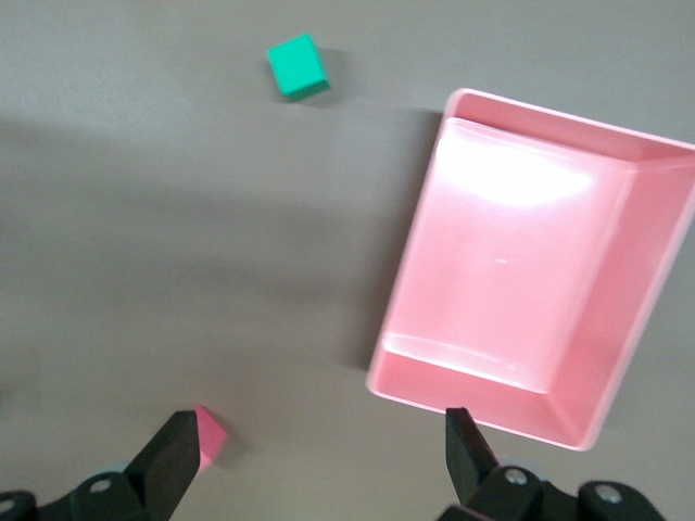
[request] How far do the fingertips need to slide left or right to match up with the pink bin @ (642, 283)?
1. left: 308 millimeters
2. right: 308 millimeters
[reply] 2. right: 308 millimeters
[request] Please report the up or down distance, in the wrist camera image, between the gripper's pointing line and the pink bin.
[reply] up: 8 millimeters
[request] Would moving the gripper 500 millimeters in its pointing direction leave it still before the pink bin?
1. No
2. Yes
[reply] 1. No
